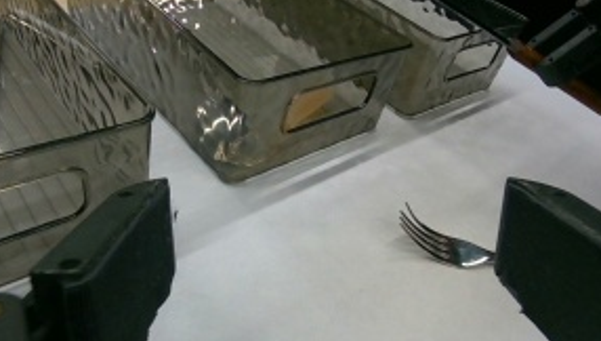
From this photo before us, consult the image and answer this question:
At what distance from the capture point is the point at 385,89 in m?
0.338

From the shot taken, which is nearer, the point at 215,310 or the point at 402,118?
the point at 215,310

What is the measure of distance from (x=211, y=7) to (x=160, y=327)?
1.183ft

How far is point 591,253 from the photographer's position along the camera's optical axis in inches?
2.89

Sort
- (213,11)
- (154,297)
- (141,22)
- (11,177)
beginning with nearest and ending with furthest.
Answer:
(154,297) → (11,177) → (141,22) → (213,11)

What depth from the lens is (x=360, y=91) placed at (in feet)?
1.112

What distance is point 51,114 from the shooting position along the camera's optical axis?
0.296m

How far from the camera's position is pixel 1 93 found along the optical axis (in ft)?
0.989

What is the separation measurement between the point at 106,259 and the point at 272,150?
225mm

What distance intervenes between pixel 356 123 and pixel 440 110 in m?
0.121

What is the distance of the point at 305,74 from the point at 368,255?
11.2 centimetres

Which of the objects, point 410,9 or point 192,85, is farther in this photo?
point 410,9

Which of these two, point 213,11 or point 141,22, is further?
point 213,11

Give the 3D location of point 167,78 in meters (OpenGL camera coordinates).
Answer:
(-0.088, 0.060, -0.301)

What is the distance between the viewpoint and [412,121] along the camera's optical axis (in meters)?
0.397

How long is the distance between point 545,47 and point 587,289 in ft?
0.894

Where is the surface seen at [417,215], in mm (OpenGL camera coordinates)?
(78, -30, -306)

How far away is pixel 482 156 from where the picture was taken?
379mm

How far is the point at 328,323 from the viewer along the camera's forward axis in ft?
0.754

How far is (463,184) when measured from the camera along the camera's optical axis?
34.5 cm

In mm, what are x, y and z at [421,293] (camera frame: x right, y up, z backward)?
(68, -69, -257)

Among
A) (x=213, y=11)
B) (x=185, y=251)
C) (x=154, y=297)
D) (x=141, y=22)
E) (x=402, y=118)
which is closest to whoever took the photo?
(x=154, y=297)

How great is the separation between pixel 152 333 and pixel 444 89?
12.43 inches
